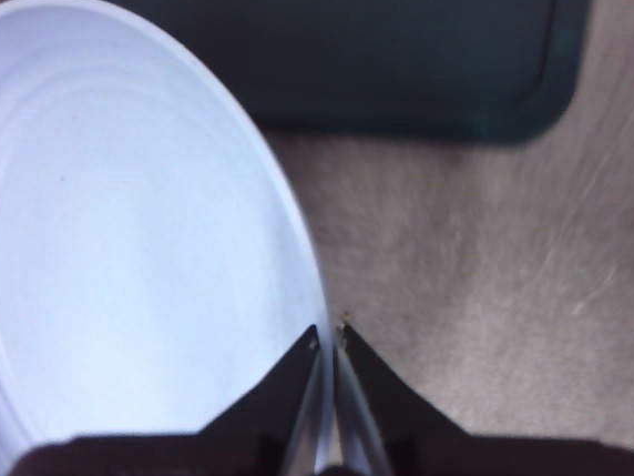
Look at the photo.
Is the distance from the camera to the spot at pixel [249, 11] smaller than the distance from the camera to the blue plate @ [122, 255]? Nope
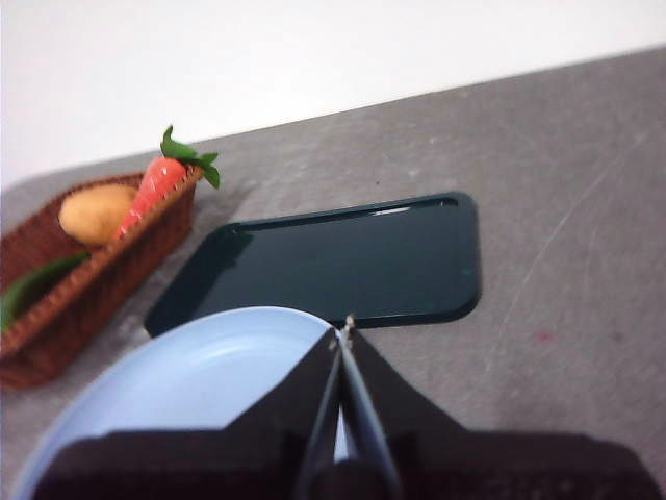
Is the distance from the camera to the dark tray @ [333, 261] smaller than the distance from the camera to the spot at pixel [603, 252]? Nope
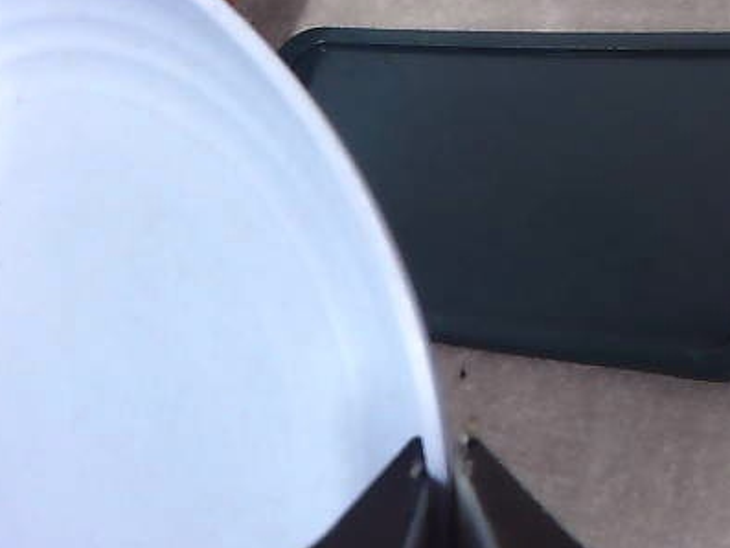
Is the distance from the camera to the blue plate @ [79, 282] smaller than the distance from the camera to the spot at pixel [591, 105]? Yep
